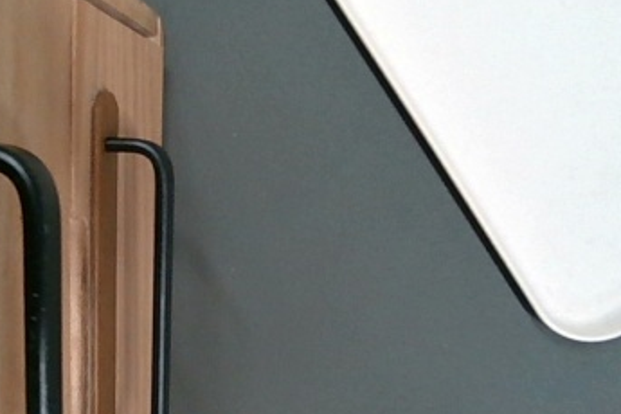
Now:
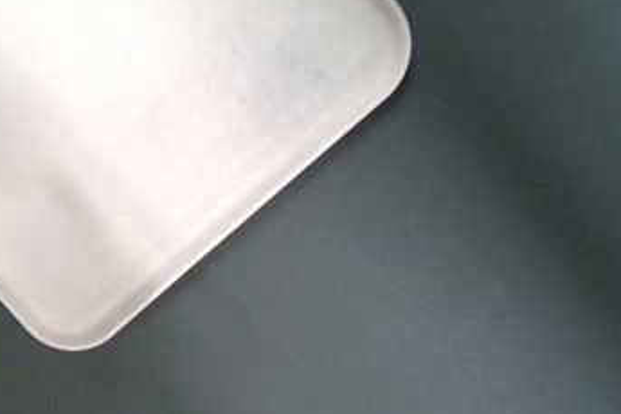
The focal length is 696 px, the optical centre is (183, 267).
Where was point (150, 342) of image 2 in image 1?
out of view
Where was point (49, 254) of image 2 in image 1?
[566, 246]
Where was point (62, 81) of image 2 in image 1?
out of view
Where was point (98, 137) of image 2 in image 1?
out of view
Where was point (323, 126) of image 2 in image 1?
out of view
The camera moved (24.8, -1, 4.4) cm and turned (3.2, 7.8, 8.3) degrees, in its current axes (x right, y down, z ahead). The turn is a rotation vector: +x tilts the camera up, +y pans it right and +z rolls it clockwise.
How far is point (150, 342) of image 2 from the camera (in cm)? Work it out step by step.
In image 1: out of view, so can't triangulate
Depth: about 40.7 cm
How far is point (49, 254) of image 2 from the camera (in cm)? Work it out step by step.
In image 1: (566, 246)
Lens distortion: small
Corrected for the turn = (566, 246) rotated by (-3.2, -7.8, -8.3) degrees = (446, 240)
Shift in x = 446 - 49 = 397 px
Pixels from centre = 446 - 183 = 263 px
Depth = (focal length * move right - pixels from centre * move ahead) / shift = (696 * 24.8 - 263 * 4.4) / 397 = (17260.8 - 1157.2) / 397 = 16103.6 / 397 = 40.6 cm
